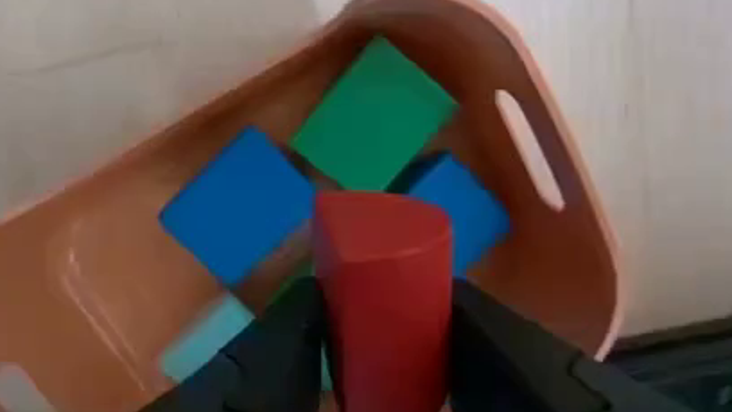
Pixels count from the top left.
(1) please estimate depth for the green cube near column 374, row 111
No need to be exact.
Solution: ~16cm
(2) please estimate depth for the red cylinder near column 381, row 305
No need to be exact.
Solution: ~9cm
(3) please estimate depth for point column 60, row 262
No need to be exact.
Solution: ~18cm
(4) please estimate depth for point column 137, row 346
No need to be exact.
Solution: ~19cm
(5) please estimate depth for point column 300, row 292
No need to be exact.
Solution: ~10cm
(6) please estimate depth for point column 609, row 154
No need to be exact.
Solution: ~19cm
